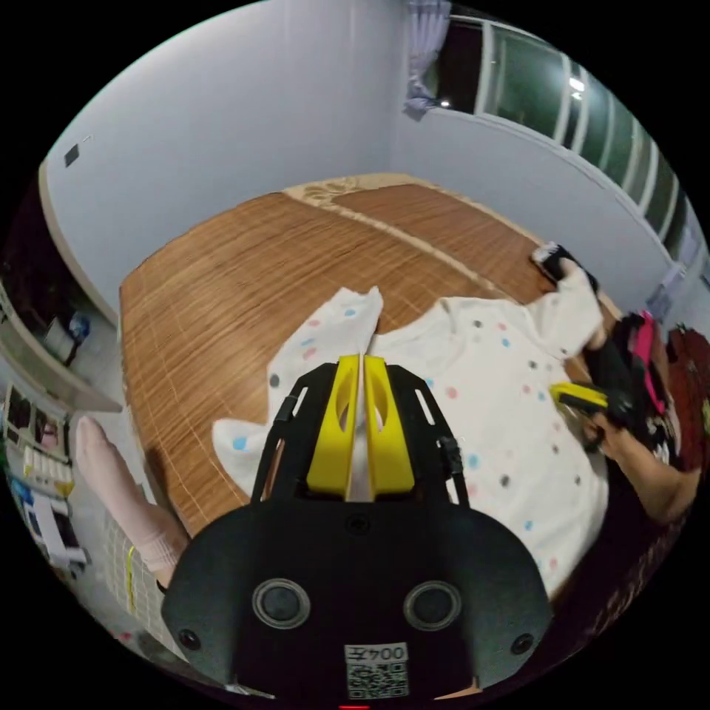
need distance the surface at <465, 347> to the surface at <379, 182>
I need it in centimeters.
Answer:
Approx. 114 cm
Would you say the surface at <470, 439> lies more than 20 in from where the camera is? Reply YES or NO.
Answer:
NO
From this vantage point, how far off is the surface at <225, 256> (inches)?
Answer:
Approx. 20 in
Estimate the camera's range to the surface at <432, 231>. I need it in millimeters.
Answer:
Approx. 642 mm
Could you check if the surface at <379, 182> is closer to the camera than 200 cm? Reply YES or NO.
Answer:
YES
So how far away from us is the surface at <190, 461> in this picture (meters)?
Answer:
Approx. 0.25 m
